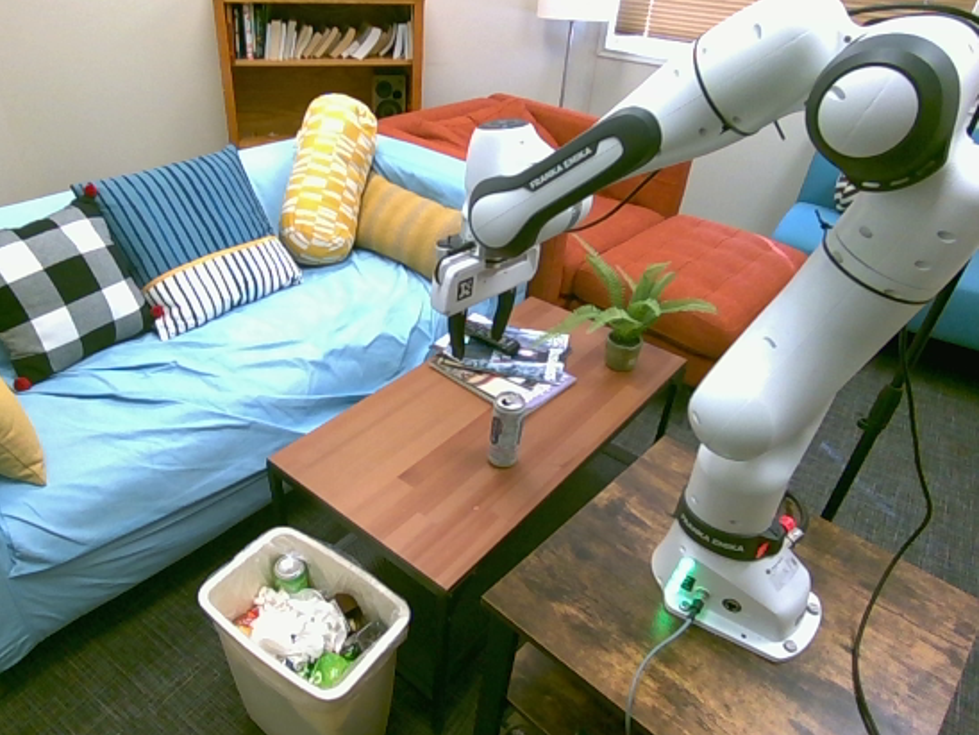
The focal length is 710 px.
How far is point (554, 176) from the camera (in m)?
0.778
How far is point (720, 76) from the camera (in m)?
0.667
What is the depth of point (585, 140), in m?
0.746
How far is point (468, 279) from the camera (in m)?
1.007
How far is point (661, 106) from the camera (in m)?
0.708
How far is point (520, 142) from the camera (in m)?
0.901
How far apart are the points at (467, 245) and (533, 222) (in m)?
0.186
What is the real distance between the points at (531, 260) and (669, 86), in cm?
40.0
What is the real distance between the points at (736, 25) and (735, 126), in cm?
9.1
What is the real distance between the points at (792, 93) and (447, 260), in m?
0.451
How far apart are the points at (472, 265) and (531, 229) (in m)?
0.179
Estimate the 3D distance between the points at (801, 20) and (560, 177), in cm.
25.4
